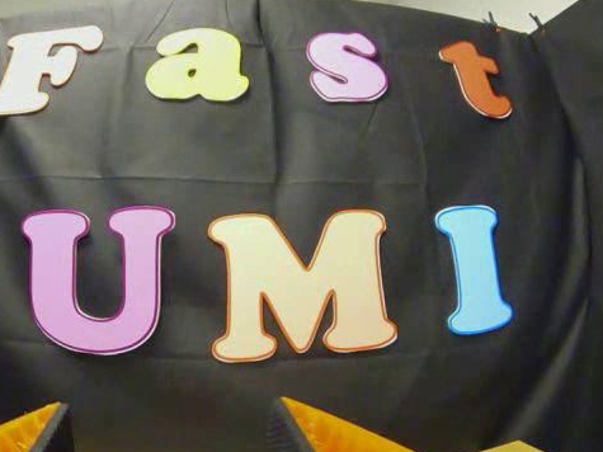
| farther target (the surface at 415,24, the surface at 170,262) | The surface at 415,24. |
| estimated depth of the surface at 27,319 | 559 millimetres. |
| the surface at 92,208 distance to camera | 614 millimetres. |
| viewer distance to the surface at 277,351 | 648 millimetres. |
| depth to the surface at 227,348 | 627 millimetres. |
| range to the surface at 297,89 | 733 millimetres. |
